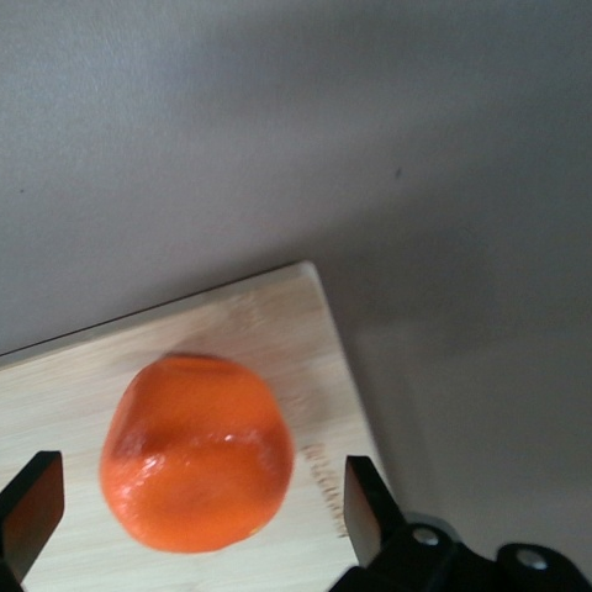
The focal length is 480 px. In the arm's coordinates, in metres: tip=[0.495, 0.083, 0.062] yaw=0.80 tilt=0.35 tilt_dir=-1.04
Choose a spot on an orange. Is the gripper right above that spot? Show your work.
Orange: pixel (197, 453)
Where the gripper would land: (204, 482)
Offset right in the image ≈ -0.001 m
Offset up in the image ≈ 0.011 m
Image right, in the arm's axes = (cos(yaw), sin(yaw)) = (cos(0.80), sin(0.80)) = (0.697, 0.717)
Image up, in the arm's axes = (-sin(yaw), cos(yaw)) = (-0.717, 0.697)
Move = offset right × image right + offset up × image up = -0.001 × (0.697, 0.717) + 0.011 × (-0.717, 0.697) = (-0.009, 0.007) m
New position = tip + move = (0.495, 0.083) + (-0.009, 0.007) = (0.486, 0.090) m
Distance to move = √((-0.009)² + 0.007²) = 0.011 m
Lined up (within 0.02 m)? 0.011 < 0.02, so yes
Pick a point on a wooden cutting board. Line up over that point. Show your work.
Wooden cutting board: pixel (21, 413)
Where the gripper would land: (204, 482)
Offset right in the image ≈ -0.099 m
Offset up in the image ≈ -0.018 m, after correcting for the viewing angle (in raw pixels, the point is above the landing spot)
Image right, in the arm's axes = (cos(yaw), sin(yaw)) = (cos(0.80), sin(0.80)) = (0.697, 0.717)
Image up, in the arm's axes = (-sin(yaw), cos(yaw)) = (-0.717, 0.697)
Move = offset right × image right + offset up × image up = -0.099 × (0.697, 0.717) + (-0.018) × (-0.717, 0.697) = (-0.056, -0.084) m
New position = tip + move = (0.495, 0.083) + (-0.056, -0.084) = (0.439, -0.001) m
Distance to move = √((-0.056)² + (-0.084)²) = 0.101 m
Already lined up (within 0.02 m)? 0.101 ≥ 0.02, so no
